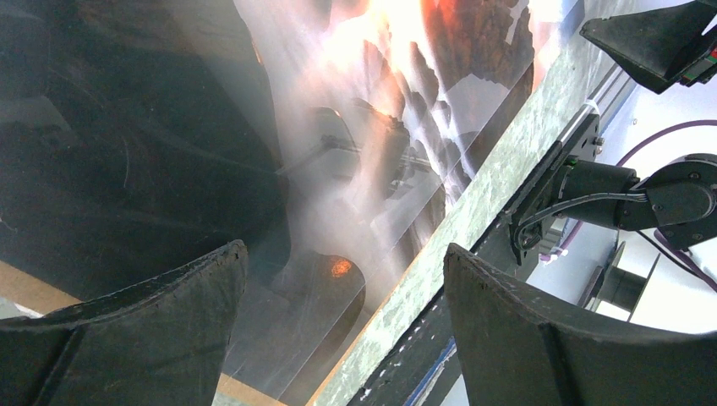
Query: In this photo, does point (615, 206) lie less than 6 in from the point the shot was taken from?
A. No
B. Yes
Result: A. No
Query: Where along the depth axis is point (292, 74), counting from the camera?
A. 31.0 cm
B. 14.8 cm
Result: B. 14.8 cm
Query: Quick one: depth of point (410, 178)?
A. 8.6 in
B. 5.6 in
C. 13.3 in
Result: A. 8.6 in
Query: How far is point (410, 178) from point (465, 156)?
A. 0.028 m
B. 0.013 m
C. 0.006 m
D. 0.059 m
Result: D. 0.059 m
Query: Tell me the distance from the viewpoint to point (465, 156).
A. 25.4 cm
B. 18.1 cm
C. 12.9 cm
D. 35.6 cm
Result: A. 25.4 cm
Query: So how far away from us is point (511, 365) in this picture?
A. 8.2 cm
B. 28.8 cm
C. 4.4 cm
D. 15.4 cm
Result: A. 8.2 cm
